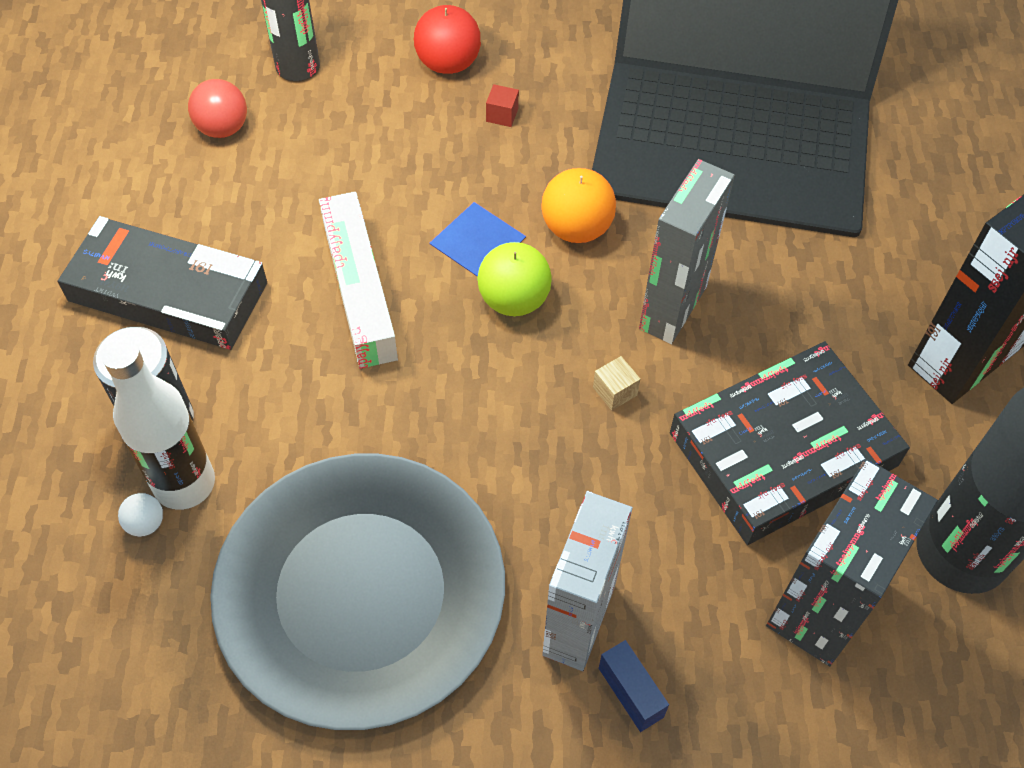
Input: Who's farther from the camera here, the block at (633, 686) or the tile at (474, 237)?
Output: tile
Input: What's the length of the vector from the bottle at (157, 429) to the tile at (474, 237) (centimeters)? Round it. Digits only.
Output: 44
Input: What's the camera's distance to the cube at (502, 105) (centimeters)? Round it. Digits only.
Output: 138
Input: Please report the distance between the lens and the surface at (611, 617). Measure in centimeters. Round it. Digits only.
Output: 110
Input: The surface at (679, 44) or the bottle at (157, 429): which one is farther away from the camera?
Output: surface at (679, 44)
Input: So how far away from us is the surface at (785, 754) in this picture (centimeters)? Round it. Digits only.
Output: 104
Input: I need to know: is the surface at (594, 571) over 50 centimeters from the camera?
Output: yes
